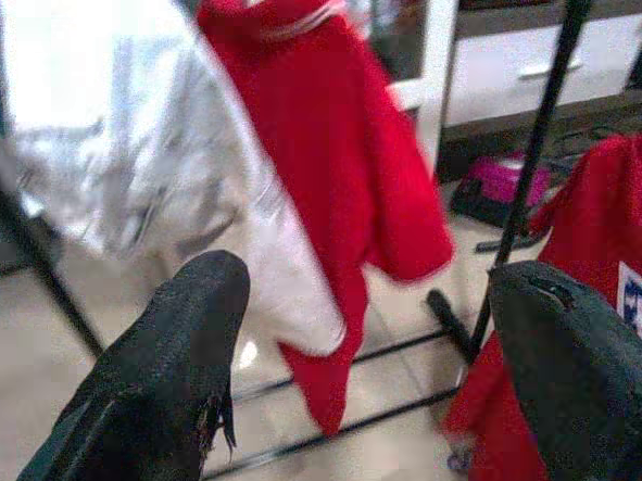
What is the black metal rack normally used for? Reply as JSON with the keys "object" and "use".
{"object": "black metal rack", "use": "hanging clothes"}
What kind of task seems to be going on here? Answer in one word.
Laundry
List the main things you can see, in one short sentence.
There are red and white garments, a black metal rack, two dark gripper fingers, a pink and black item on the tiled floor, and a white drawer.
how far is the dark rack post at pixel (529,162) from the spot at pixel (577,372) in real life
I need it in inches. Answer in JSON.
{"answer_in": 27.0}
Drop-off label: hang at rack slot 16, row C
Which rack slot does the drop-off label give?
Rack slot 16
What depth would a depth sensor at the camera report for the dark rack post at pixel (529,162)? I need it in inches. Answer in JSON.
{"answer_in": 26.6}
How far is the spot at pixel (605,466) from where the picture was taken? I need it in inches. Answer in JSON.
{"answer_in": 2.4}
